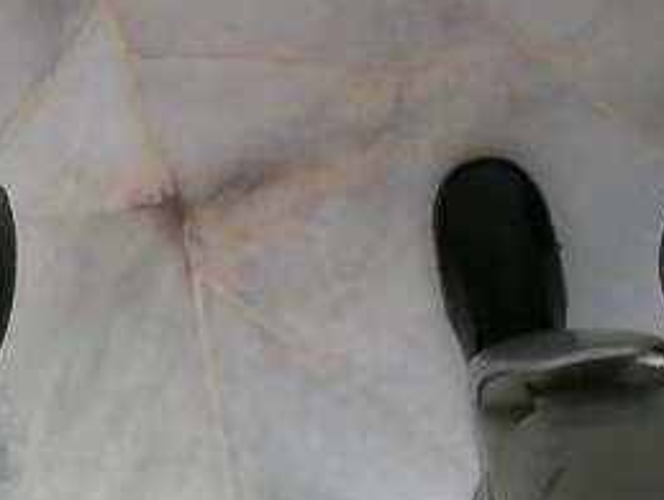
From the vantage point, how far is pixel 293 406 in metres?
0.696

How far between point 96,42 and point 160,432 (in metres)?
0.263

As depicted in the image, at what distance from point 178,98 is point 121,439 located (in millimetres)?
232

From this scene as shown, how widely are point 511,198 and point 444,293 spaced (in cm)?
7.3

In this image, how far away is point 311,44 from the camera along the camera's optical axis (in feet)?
2.180

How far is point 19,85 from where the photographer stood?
69.0 cm

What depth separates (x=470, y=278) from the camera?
0.637 metres

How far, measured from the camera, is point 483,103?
65.8 centimetres

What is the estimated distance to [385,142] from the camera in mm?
667

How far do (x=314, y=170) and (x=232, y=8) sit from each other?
0.117 metres

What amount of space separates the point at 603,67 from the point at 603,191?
0.076 metres

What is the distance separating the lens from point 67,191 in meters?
0.695

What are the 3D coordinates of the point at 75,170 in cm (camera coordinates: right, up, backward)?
(-17.1, 5.3, -69.3)

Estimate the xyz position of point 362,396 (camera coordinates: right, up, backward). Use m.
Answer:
(0.019, -0.093, -0.690)

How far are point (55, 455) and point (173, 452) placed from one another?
0.083 m

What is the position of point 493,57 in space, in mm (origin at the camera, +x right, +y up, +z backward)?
(101, 120, -654)

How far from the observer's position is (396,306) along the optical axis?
680mm

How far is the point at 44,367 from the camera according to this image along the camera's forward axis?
713 mm

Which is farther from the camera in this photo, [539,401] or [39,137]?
[39,137]
